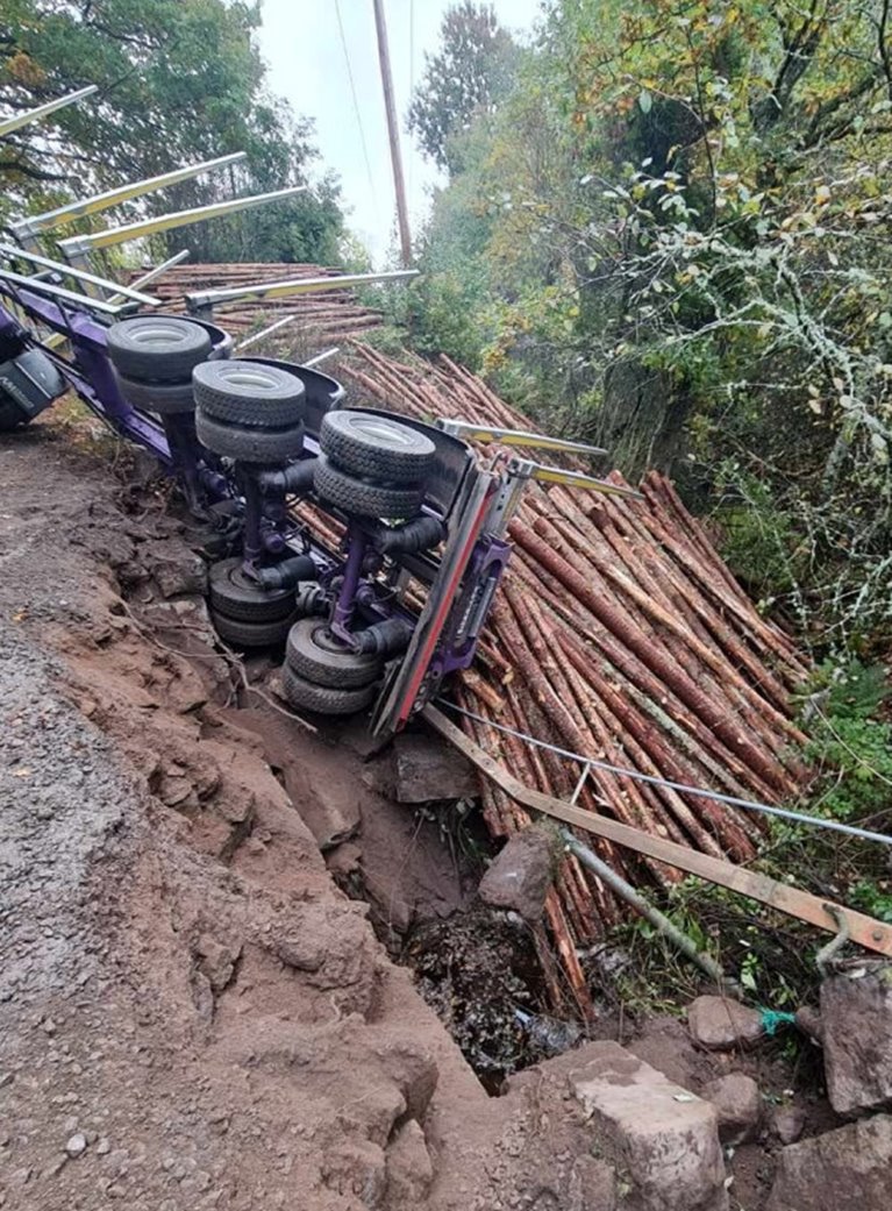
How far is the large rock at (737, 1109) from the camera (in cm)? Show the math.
Edges: (724, 1075), (751, 1139)
True size ≈ 25.9 cm
Size in the image = √((751 - 724)² + (1139 - 1075)²) = 69 px
Focal length ≈ 630 px
Distance from the camera = focal length × true size / size in the image = 630 × 25.9 / 69 = 236.5 cm
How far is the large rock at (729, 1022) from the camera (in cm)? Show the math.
Edges: (687, 1022), (761, 1023)
True size ≈ 32.3 cm
Size in the image = √((761 - 687)² + (1023 - 1022)²) = 74 px
Distance from the camera = focal length × true size / size in the image = 630 × 32.3 / 74 = 275.0 cm
